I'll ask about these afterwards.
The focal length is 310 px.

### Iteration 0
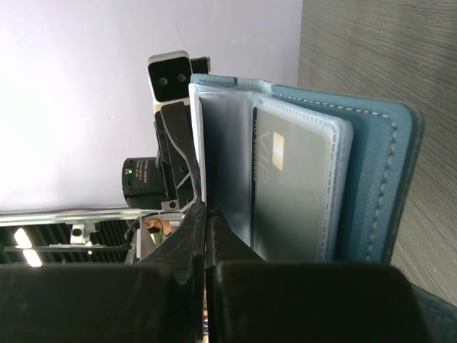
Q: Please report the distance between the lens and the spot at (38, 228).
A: 0.864 m
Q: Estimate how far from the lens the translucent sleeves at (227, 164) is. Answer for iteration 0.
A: 0.150 m
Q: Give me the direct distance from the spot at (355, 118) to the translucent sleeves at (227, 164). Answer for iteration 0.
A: 0.073 m

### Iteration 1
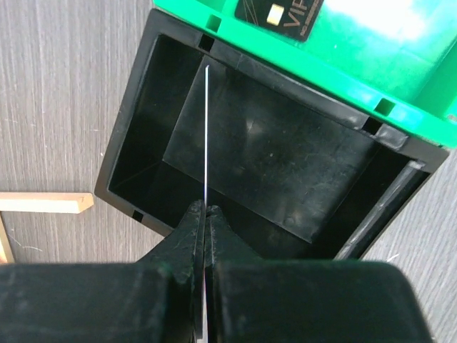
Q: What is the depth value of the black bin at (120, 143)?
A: 0.189 m
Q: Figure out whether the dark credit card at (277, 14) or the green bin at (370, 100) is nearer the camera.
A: the green bin
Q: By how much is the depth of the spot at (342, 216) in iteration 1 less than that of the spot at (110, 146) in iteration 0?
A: 0.497 m
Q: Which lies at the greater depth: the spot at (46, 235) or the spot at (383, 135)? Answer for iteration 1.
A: the spot at (46, 235)
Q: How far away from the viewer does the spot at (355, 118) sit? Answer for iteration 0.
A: 0.087 m
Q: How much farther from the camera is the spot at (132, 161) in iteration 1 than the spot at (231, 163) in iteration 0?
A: 0.062 m
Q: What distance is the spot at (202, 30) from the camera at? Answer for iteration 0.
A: 0.593 m
